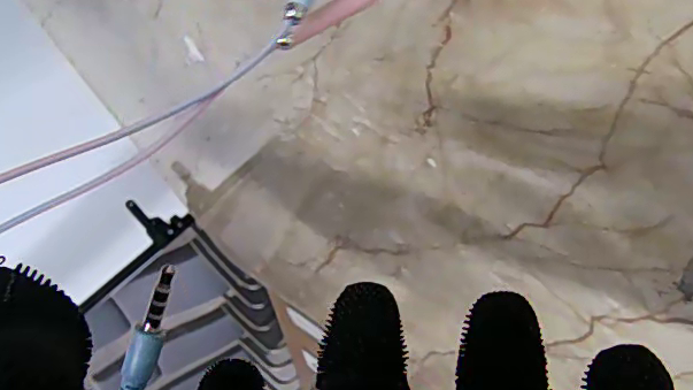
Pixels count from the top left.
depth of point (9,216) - 149 cm.
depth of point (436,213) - 30 cm.
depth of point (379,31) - 23 cm.
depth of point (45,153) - 150 cm.
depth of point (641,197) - 19 cm.
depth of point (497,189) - 24 cm.
